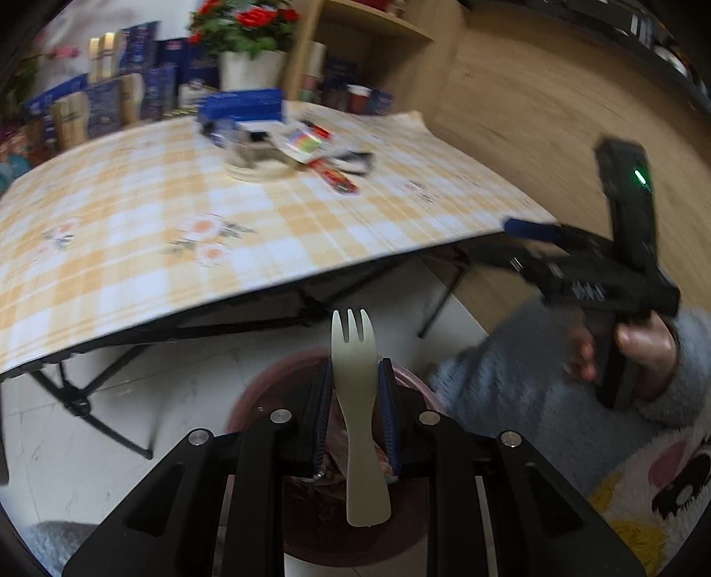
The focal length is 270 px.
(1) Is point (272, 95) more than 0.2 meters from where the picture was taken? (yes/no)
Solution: Yes.
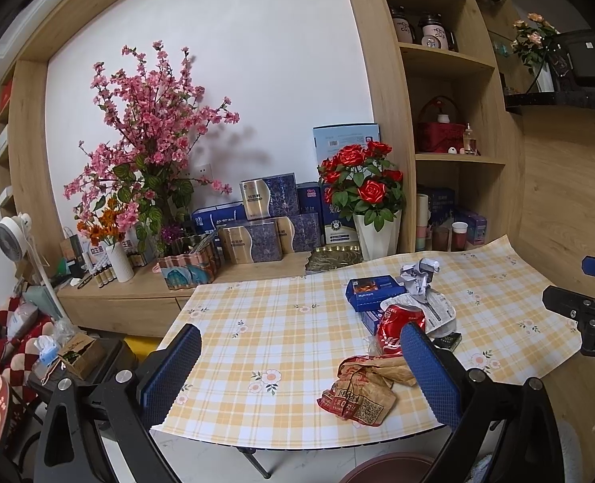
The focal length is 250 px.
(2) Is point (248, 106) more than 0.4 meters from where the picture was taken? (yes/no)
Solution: Yes.
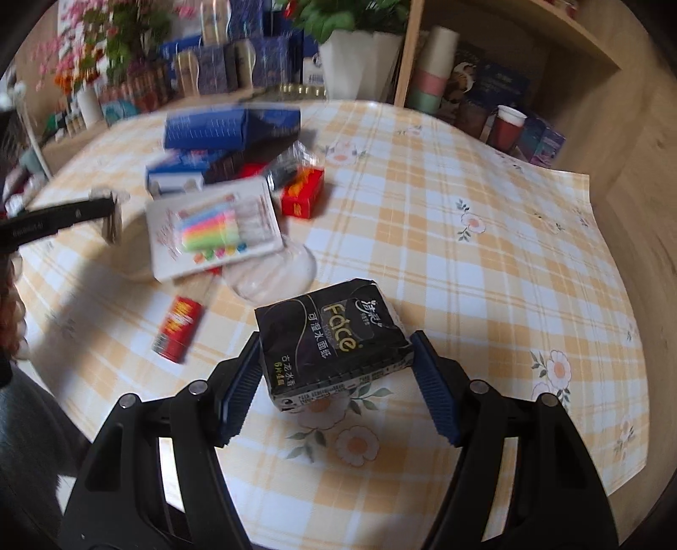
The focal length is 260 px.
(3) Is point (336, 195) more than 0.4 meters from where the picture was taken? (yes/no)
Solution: No.
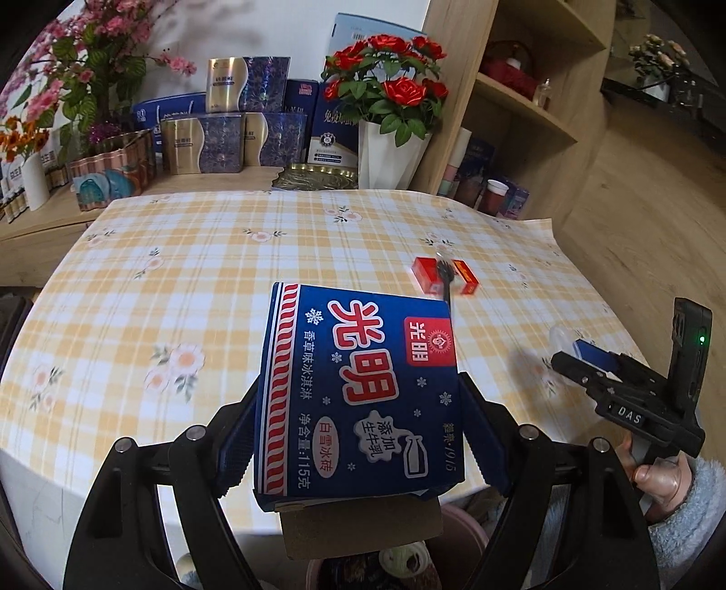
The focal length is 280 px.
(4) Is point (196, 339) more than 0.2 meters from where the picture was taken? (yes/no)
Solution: Yes.
